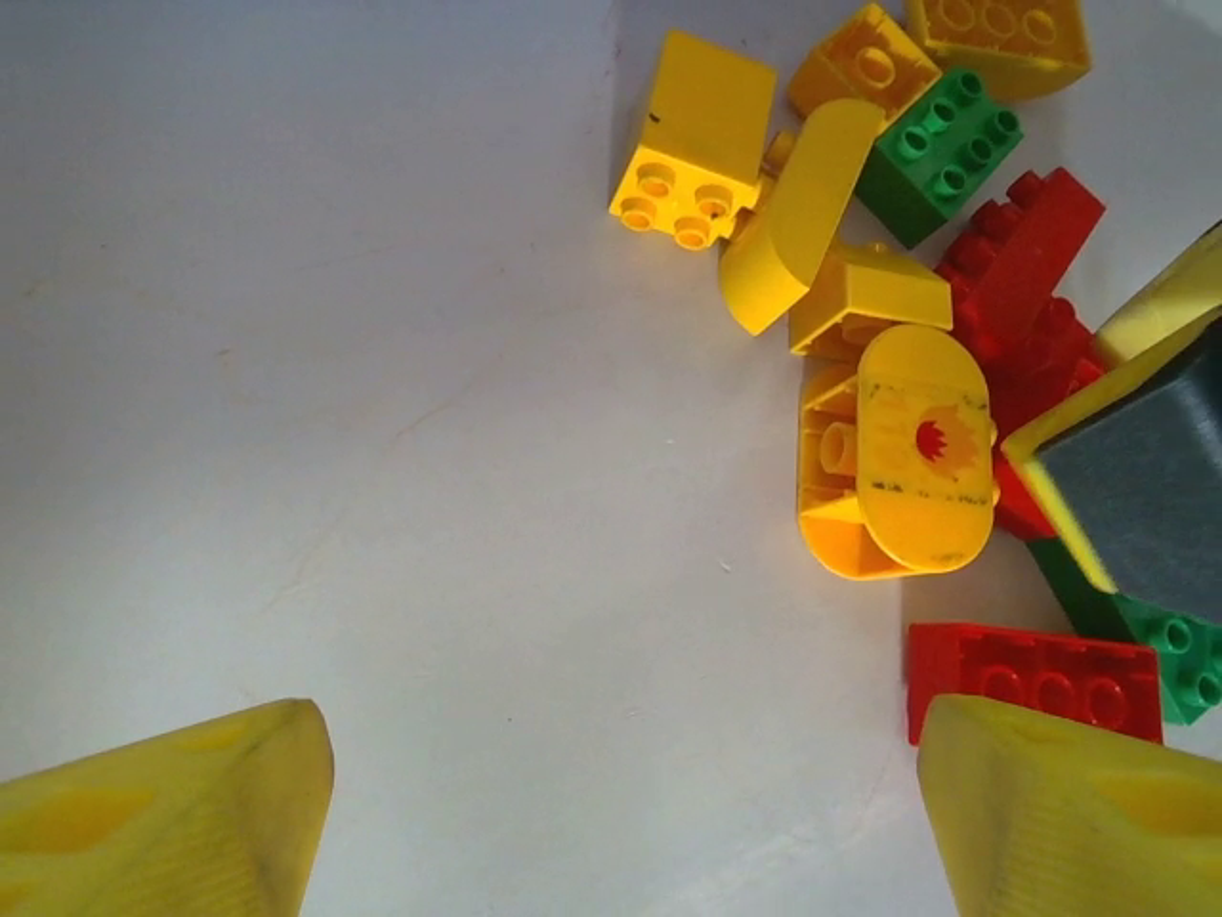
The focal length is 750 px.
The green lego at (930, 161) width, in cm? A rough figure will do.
3 cm
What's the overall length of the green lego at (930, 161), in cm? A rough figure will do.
5 cm
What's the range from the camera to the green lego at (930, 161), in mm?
220 mm
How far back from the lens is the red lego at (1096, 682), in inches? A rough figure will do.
8 in
